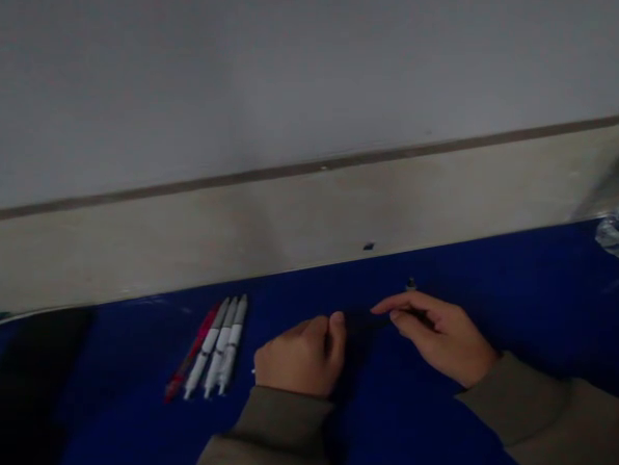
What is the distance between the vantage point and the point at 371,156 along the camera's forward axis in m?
0.332

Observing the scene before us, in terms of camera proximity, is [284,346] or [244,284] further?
[244,284]

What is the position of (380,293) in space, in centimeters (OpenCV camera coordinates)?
(8.9, 10.0, 40.6)

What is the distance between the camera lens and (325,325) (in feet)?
1.045

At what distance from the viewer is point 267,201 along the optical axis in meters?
0.359

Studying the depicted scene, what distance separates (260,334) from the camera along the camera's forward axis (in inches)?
15.06

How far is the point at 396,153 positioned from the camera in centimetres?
33.4

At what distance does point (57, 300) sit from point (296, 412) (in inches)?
14.87

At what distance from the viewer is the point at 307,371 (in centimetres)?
28.0

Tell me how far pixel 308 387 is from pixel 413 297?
14.3 centimetres

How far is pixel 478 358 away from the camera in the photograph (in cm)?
26.7

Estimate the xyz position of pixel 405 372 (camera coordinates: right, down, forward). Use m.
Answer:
(0.100, 0.193, 0.332)

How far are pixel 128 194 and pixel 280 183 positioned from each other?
140mm

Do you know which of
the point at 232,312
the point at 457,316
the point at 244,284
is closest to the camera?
the point at 457,316

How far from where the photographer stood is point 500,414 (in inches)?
9.44

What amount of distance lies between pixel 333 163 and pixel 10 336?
49.0 centimetres

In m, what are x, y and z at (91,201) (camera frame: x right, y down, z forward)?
(-0.202, -0.037, 0.344)

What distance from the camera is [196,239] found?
15.50 inches

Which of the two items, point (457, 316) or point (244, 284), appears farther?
point (244, 284)

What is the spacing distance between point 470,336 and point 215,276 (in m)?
0.324

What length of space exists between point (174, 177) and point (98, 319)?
28.7 cm

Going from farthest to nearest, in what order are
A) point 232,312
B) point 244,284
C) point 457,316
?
point 244,284, point 232,312, point 457,316
